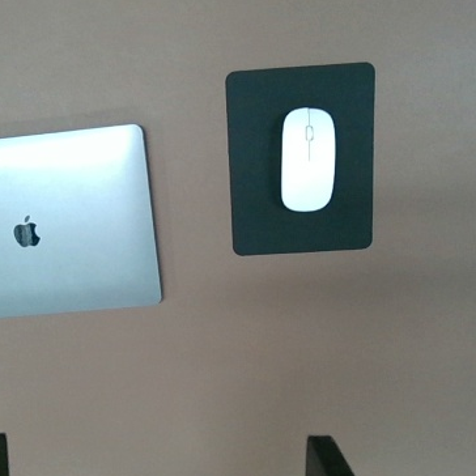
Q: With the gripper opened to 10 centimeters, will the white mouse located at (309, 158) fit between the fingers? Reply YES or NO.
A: YES
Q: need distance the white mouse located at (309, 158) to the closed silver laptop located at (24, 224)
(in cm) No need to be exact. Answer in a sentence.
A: The actual distance between the white mouse located at (309, 158) and the closed silver laptop located at (24, 224) is close to 34 centimeters.
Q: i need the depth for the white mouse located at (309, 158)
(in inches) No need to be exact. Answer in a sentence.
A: The z-distance from the camera to the white mouse located at (309, 158) is 22 inches.
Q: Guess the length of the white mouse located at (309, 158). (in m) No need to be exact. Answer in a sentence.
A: The overall length of the white mouse located at (309, 158) works out to 0.11 meters.
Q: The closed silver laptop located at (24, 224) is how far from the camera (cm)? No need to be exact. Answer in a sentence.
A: The depth of the closed silver laptop located at (24, 224) is 60 centimeters.
